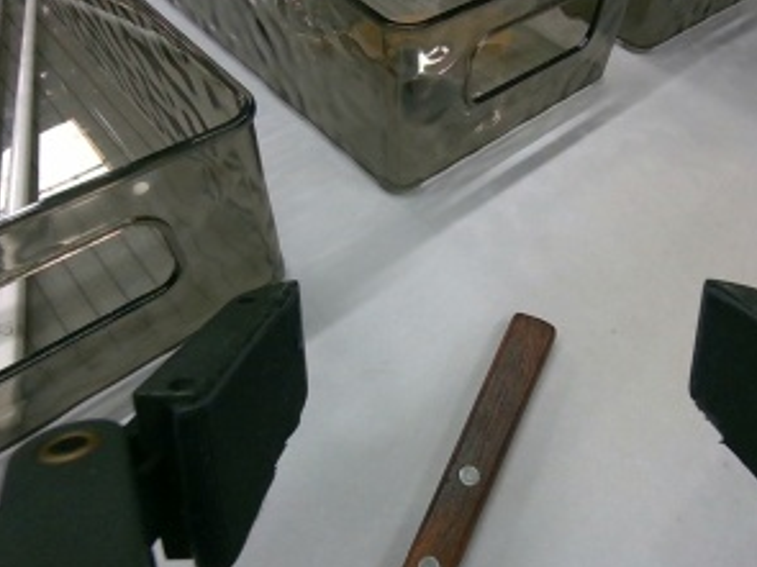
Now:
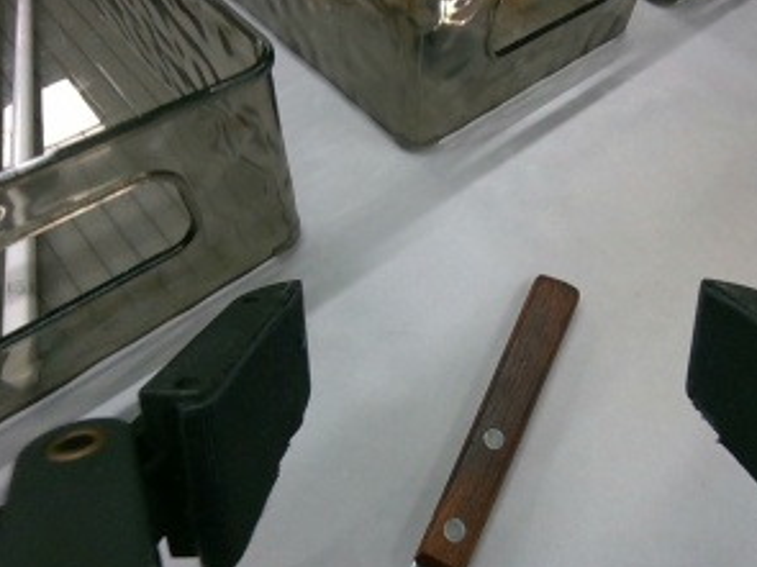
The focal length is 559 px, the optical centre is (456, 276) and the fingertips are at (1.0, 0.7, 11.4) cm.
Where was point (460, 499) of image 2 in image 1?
[436, 536]
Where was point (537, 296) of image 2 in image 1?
[514, 334]
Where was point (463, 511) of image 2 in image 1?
[438, 549]
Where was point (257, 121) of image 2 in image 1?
[242, 168]
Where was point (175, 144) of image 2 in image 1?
[163, 190]
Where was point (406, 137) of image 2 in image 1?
[389, 180]
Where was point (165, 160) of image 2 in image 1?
[151, 206]
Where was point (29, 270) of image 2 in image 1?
[18, 312]
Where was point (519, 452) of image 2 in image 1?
[495, 489]
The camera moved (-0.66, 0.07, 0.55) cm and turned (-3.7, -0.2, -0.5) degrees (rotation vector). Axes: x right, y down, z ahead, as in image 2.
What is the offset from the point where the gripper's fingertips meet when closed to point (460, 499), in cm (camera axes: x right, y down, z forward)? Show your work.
Match in image 1: (436, 536)
Lens distortion: small
With the camera's turn undone = (436, 536) rotated by (3.7, 0.2, 0.5) degrees = (436, 493)
Parallax in x = 436 - 460 = -24 px
Pixels from centre = 436 - 456 = -20 px
Depth = (focal length · move right - pixels from centre · move ahead) / parallax = (559 · (-0.66) - (-20) · 0.55) / (-24) = (-368.94 - (-11)) / (-24) = -357.94 / (-24) = 14.9 cm
Right of the camera = (x - centre x) · depth / focal length = (460 - 456) · 14.9 / 559 = 0.1 cm
Down from the camera = (y - centre y) · depth / focal length = (499 - 276) · 14.9 / 559 = 5.9 cm
Offset = (right, down, depth) - fingertips = (0.1, 5.9, 14.9) - (1.0, 0.7, 11.4) = (-0.9, 5.2, 3.5) cm
Between the fingers? no
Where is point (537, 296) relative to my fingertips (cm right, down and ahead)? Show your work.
Match in image 1: (514, 334)
Lens distortion: small
With the camera's turn undone = (514, 334) rotated by (3.7, 0.2, 0.5) degrees = (515, 298)
Parallax in x = 515 - 537 = -22 px
Pixels from centre = 515 - 456 = 59 px
Depth = (focal length · move right - pixels from centre · move ahead) / parallax = (559 · (-0.66) - 59 · 0.55) / (-22) = (-368.94 - 32.45) / (-22) = -401.39 / (-22) = 18.2 cm
Right of the camera = (x - centre x) · depth / focal length = (537 - 456) · 18.2 / 559 = 2.6 cm
Down from the camera = (y - centre y) · depth / focal length = (296 - 276) · 18.2 / 559 = 0.7 cm
Offset = (right, down, depth) - fingertips = (2.6, 0.7, 18.2) - (1.0, 0.7, 11.4) = (1.6, 0.0, 6.8) cm
Between the fingers? no
